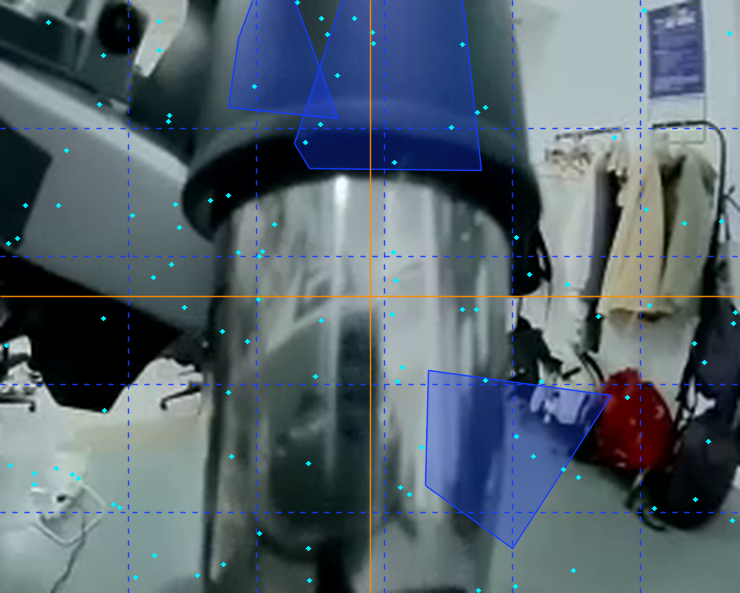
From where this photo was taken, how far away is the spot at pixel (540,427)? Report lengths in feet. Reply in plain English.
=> The depth is 7.5 ft.
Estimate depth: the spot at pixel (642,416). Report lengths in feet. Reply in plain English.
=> Its depth is about 5.2 ft.
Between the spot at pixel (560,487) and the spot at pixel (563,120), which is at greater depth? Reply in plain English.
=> The spot at pixel (563,120) is the farther one.
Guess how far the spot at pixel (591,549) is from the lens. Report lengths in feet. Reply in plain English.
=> Roughly 4.2 ft.
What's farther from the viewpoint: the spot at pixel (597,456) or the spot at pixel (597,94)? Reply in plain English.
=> The spot at pixel (597,94).
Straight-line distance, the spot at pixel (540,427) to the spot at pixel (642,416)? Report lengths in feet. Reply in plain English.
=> About 2.5 ft, straight-line.
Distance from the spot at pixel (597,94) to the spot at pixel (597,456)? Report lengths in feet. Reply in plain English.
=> About 6.2 ft apart.
